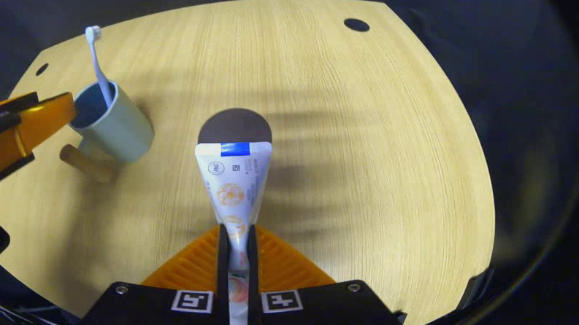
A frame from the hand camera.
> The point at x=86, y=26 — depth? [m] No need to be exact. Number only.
0.34
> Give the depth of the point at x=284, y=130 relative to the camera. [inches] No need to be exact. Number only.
11
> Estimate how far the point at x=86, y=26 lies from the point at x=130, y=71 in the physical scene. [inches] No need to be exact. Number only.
13
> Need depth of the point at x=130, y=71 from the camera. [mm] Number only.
317
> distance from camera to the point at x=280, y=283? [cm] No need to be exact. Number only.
9
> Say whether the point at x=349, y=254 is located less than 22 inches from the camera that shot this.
yes
